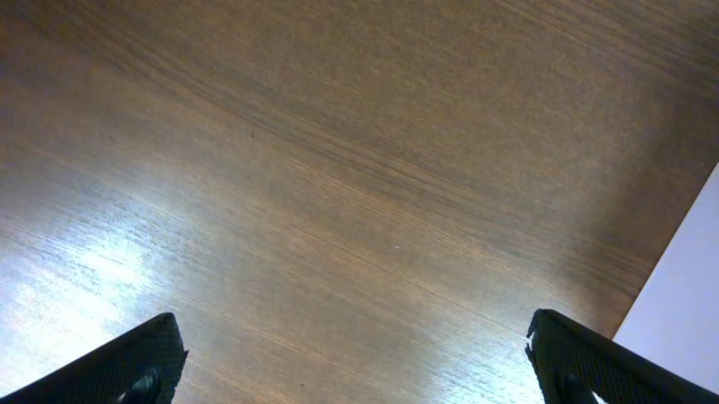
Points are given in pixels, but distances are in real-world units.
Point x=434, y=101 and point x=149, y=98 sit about 24 cm from each other.
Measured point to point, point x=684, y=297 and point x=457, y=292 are 18 cm apart.
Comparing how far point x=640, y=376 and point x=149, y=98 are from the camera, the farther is point x=149, y=98.
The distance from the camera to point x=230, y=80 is 31 cm.
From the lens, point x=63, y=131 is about 33 cm away.
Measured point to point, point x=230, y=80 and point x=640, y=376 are 32 cm apart.
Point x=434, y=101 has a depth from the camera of 29 cm.
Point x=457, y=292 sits 32 cm from the camera.
